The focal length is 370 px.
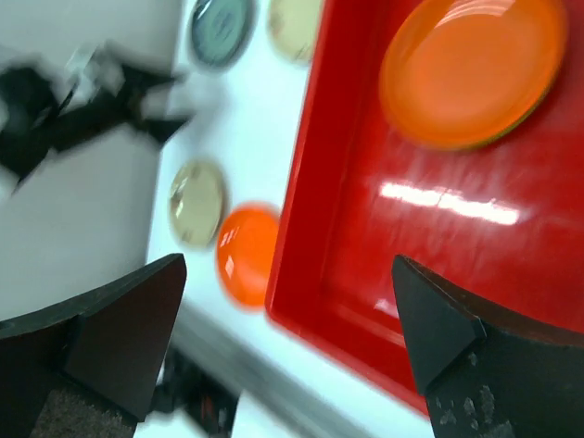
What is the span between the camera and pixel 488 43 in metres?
0.314

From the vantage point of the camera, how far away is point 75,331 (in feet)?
0.260

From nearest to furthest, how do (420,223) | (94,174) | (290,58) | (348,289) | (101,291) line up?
(101,291), (420,223), (348,289), (290,58), (94,174)

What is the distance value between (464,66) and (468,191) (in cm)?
11.5

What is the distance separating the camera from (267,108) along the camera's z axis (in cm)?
52.3

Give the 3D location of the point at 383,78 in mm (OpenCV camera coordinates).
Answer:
(93, -143, 365)

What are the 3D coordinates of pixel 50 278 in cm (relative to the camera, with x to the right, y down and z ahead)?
(-45.4, 11.2, 68.9)

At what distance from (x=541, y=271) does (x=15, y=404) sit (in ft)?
1.145

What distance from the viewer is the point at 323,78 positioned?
0.373 meters

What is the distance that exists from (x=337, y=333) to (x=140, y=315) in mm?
306

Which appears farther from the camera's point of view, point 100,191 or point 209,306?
point 100,191

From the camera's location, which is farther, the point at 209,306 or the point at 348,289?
the point at 209,306

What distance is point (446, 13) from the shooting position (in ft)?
1.098

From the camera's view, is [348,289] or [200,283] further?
[200,283]

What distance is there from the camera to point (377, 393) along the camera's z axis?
0.403 m

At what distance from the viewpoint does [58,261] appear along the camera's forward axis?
691mm

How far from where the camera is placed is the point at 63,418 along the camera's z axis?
0.077 meters

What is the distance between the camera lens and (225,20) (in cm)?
58.6

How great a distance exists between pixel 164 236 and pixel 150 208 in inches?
4.67

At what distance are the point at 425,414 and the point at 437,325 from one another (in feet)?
0.103

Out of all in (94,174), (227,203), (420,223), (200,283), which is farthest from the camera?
(94,174)

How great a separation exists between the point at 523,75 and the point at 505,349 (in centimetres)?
31.1

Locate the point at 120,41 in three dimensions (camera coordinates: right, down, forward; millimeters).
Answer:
(-317, -330, 673)
